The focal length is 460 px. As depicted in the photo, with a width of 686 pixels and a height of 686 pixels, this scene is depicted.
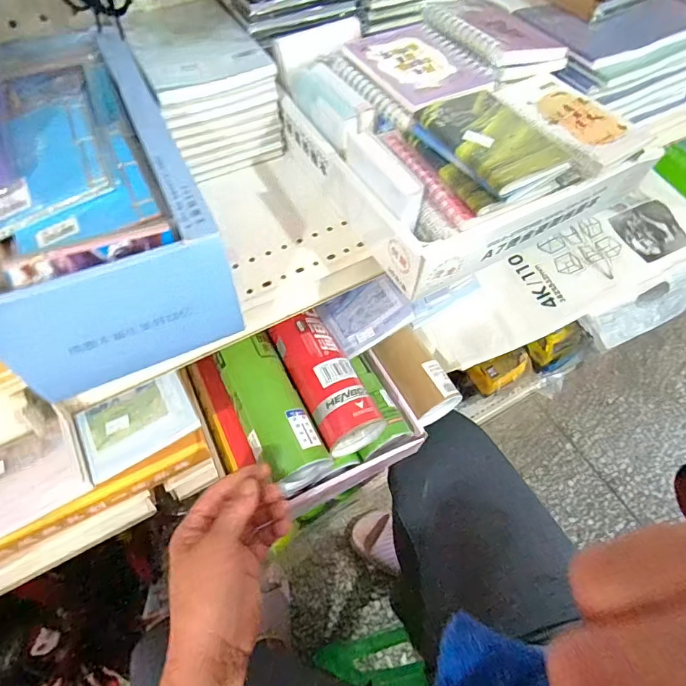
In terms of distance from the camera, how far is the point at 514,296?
0.604 meters

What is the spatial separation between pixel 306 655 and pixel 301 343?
0.718 metres

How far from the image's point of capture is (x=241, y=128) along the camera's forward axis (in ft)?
1.338

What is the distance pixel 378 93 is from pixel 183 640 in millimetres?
426

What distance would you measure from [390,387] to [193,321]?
296 millimetres

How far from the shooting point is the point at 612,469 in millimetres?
1083

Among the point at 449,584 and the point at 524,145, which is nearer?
the point at 524,145

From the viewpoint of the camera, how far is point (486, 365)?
0.846m

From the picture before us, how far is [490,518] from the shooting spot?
0.532 metres

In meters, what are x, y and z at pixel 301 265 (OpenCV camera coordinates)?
(-0.034, -0.066, 0.380)

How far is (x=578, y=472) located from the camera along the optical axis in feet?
3.549

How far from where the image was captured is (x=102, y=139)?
12.13 inches

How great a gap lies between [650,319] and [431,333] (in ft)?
1.119

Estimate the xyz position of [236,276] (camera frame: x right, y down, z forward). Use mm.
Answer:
(-88, -56, 376)

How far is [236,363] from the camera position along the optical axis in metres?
0.473

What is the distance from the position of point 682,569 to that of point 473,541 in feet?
1.517

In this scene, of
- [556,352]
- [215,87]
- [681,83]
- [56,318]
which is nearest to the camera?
[56,318]

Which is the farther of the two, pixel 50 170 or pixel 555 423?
pixel 555 423

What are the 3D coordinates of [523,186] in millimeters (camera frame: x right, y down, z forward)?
(126, -110, 307)

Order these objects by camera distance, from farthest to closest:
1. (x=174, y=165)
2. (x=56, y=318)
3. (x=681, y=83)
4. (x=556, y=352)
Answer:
(x=556, y=352)
(x=681, y=83)
(x=174, y=165)
(x=56, y=318)

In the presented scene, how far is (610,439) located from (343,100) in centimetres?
109.0

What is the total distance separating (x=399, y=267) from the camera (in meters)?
0.345
